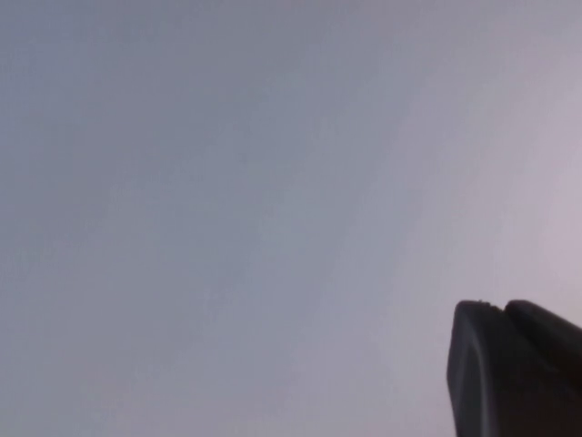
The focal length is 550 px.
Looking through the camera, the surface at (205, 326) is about 15.3 inches away.
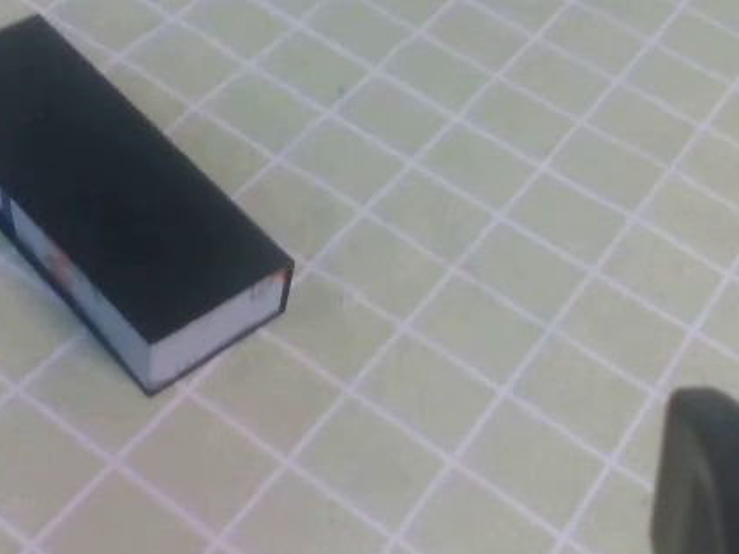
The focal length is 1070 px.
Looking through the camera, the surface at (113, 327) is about 15.3 inches away.
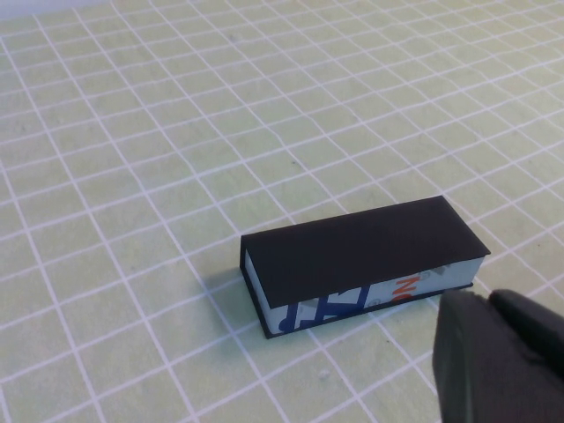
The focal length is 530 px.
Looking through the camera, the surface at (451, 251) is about 15.2 inches away.
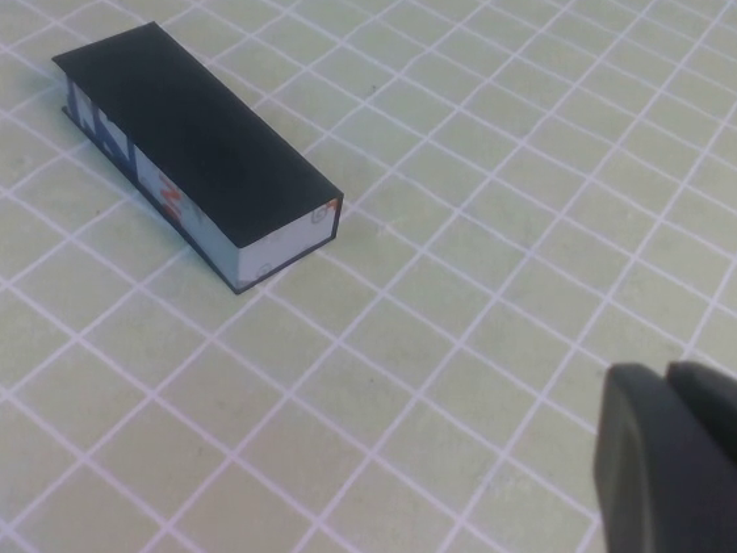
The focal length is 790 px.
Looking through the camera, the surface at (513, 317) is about 16.7 inches away.
